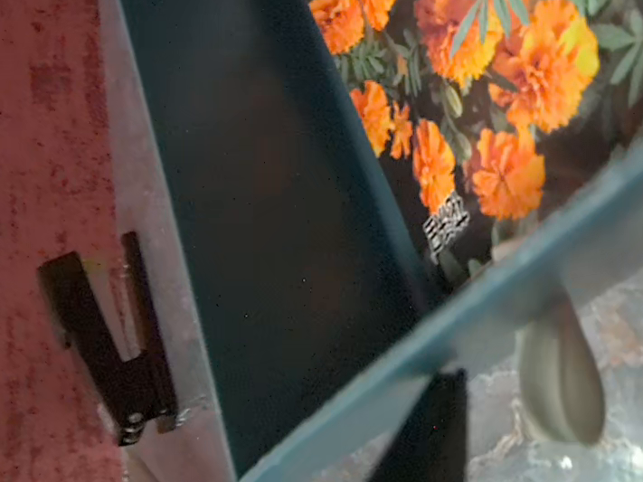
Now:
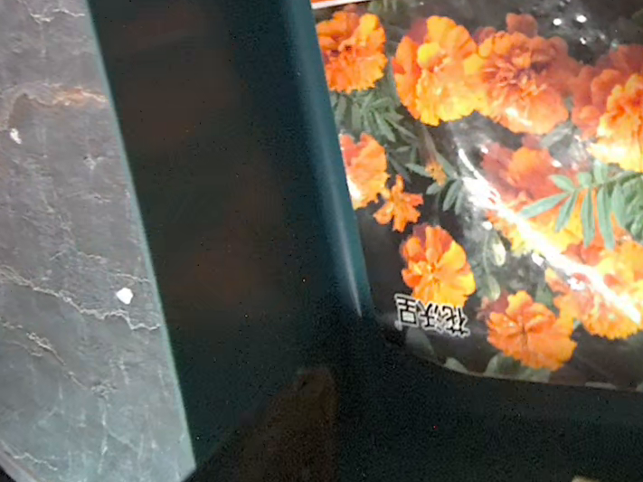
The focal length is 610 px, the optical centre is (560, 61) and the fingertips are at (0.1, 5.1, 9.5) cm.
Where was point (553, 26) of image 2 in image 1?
out of view
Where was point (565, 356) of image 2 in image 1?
[541, 180]
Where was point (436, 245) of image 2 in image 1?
[425, 140]
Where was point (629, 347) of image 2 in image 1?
[584, 122]
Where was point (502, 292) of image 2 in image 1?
[472, 144]
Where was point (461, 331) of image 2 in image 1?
[464, 218]
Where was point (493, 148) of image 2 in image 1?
[421, 3]
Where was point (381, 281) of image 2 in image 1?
[412, 220]
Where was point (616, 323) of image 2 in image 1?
[561, 101]
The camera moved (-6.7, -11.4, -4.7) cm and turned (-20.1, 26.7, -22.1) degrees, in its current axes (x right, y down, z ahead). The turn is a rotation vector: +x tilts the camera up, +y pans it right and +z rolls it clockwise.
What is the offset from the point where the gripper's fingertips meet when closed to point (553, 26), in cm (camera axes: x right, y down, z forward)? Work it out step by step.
Match in image 1: out of view, so can't triangulate
Estimated depth ≈ 15.6 cm
Right of the camera = (x - centre x) * depth / focal length = (553 - 560) * 15.6 / 610 = -0.2 cm
Down from the camera = (y - centre y) * depth / focal length = (26 - 61) * 15.6 / 610 = -0.9 cm
From the fingertips = (right, down, depth) - fingertips = (-0.2, -0.9, 15.6) - (0.1, 5.1, 9.5) = (-0.3, -6.0, 6.1) cm
Between the fingers? no
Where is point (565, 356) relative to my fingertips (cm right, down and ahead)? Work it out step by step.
Match in image 1: (541, 180)
Lens distortion: small
Without the rotation = (541, 180) rotated by (20.1, -26.7, 22.1) degrees = (227, -114)
Disparity in y = -114 - 356 = -470 px
Pixels from centre = -114 - 61 = -175 px
Depth = (focal length * move down - pixels from centre * move ahead) / disparity = (610 * (-11.4) - (-175) * (-4.7)) / (-470) = (-6954 - 822.5) / (-470) = -7776.5 / (-470) = 16.5 cm
Right of the camera ≈ 0.1 cm
Down from the camera ≈ 7.5 cm
From the fingertips = (right, down, depth) - fingertips = (0.1, 7.5, 16.5) - (0.1, 5.1, 9.5) = (0.0, 2.4, 7.0) cm
Between the fingers? no
